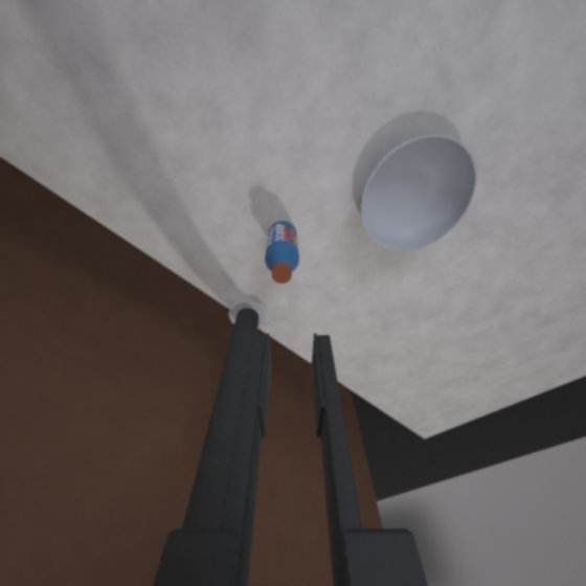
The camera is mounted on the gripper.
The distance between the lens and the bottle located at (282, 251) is 15.0 inches.
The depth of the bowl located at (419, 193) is 17.7 inches.
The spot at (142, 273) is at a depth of 33.1 inches.
